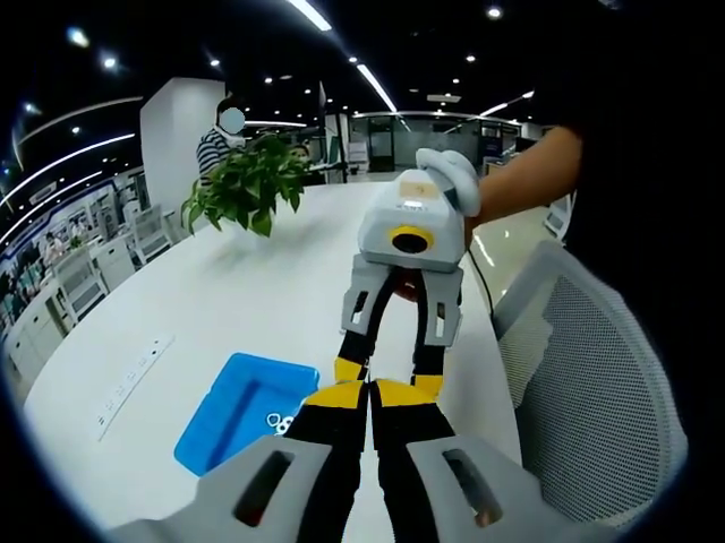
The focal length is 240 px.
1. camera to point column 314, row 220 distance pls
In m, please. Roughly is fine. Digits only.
0.92
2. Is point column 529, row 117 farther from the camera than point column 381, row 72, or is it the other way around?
point column 529, row 117
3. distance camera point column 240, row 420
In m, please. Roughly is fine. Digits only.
0.22
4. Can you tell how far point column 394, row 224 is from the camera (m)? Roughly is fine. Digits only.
0.14
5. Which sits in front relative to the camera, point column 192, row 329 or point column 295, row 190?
point column 192, row 329
